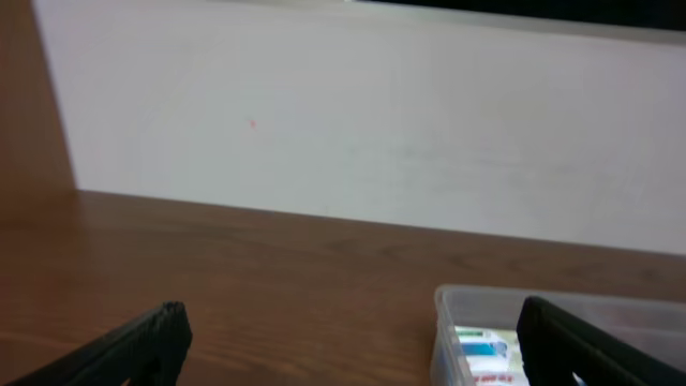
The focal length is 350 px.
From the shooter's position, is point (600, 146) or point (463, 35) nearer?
point (463, 35)

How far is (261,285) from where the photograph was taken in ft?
1.513

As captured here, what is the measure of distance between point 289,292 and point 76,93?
51.4 centimetres

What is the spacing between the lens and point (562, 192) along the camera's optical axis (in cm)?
61.6

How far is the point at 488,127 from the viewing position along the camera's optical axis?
22.77 inches

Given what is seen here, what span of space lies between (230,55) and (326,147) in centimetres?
21.3

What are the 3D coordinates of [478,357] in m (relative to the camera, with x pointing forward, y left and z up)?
(0.313, -0.120, -0.148)

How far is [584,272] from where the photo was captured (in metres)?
0.564

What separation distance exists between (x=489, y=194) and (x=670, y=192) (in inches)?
12.36

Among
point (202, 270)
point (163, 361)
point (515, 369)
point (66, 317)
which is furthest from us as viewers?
point (202, 270)

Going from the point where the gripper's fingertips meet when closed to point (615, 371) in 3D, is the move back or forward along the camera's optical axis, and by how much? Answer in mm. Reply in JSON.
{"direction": "back", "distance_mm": 37}

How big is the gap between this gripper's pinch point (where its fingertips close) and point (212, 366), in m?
0.312

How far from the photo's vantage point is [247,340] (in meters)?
0.376

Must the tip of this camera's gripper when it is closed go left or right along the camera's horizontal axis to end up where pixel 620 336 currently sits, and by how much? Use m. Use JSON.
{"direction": "right", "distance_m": 0.285}

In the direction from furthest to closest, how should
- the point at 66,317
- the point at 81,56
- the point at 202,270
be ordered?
the point at 81,56, the point at 202,270, the point at 66,317

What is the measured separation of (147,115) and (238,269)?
33.2 centimetres

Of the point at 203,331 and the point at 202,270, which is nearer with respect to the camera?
the point at 203,331

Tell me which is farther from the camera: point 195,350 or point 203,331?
point 203,331

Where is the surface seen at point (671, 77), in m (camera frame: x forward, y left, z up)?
(0.535, -0.506, 0.180)

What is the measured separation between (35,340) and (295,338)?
0.260m

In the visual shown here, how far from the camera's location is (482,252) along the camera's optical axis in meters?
0.594

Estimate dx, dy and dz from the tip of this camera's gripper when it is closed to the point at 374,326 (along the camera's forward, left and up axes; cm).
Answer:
(31.8, -3.6, -12.4)

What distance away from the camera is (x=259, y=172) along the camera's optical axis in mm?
632

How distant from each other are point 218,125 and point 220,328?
0.354 meters

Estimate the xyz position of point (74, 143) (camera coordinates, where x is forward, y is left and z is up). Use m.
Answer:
(0.631, 0.497, 0.093)

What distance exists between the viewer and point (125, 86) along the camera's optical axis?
585mm

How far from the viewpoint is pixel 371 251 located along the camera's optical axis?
0.565 m
